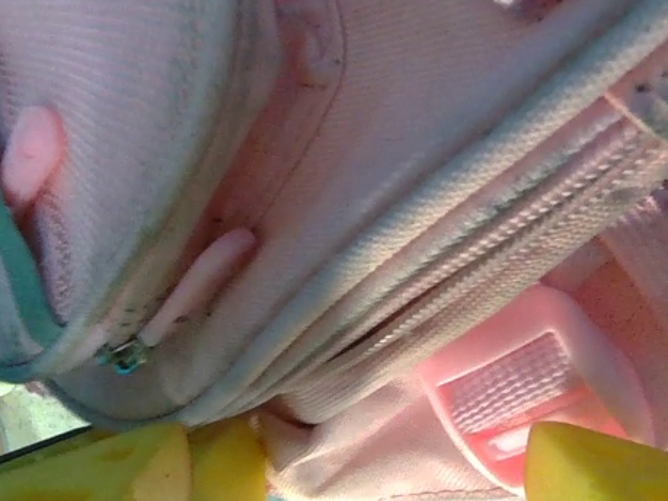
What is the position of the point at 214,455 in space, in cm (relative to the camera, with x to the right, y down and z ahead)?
(-2.5, 4.4, 12.2)

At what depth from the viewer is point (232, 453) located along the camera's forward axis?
12.8 cm

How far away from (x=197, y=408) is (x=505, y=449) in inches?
2.20

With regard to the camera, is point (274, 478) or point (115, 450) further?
point (274, 478)

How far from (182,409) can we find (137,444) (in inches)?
0.88

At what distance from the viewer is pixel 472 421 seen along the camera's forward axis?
0.338ft

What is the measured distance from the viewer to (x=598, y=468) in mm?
72

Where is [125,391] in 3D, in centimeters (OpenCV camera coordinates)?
(-4.1, 2.7, 11.2)

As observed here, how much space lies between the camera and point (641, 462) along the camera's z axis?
0.074 m

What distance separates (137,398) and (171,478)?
1.11 inches

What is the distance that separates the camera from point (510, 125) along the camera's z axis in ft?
0.231

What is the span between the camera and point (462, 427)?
0.104 metres

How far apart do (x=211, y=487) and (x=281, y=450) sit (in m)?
0.017

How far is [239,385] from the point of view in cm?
9.8

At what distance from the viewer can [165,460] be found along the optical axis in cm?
8.4
